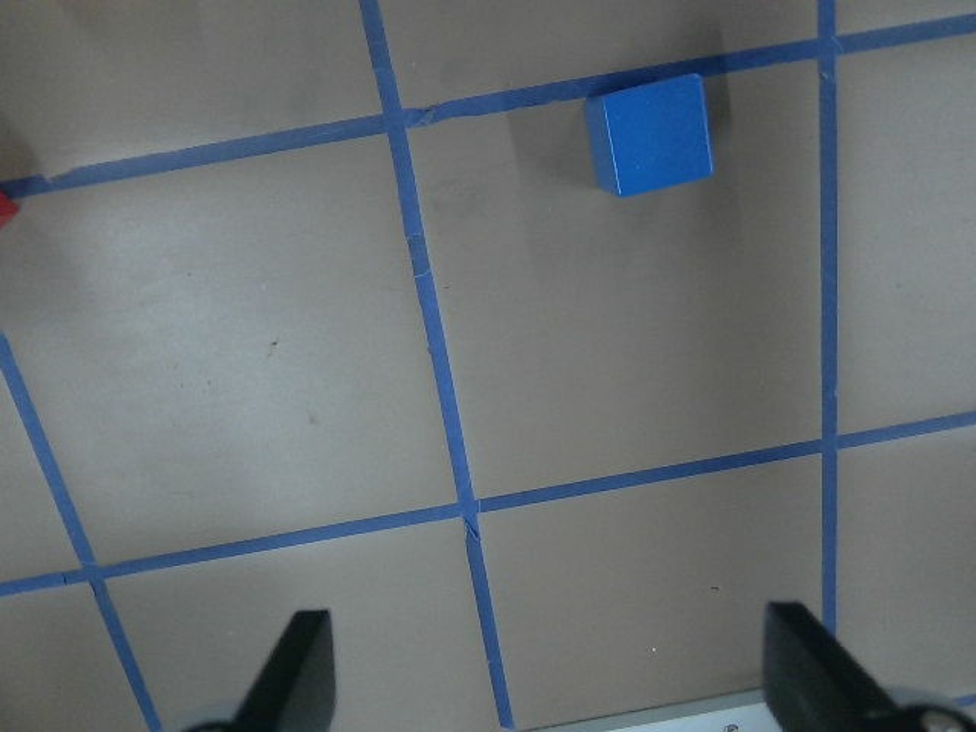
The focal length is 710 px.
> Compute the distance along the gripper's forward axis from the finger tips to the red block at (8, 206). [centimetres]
23.2 centimetres
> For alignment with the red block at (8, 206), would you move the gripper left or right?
Left
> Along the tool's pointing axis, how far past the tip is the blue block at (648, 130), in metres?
0.204 metres
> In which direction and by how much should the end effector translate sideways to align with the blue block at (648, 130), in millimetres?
Right by 64 millimetres
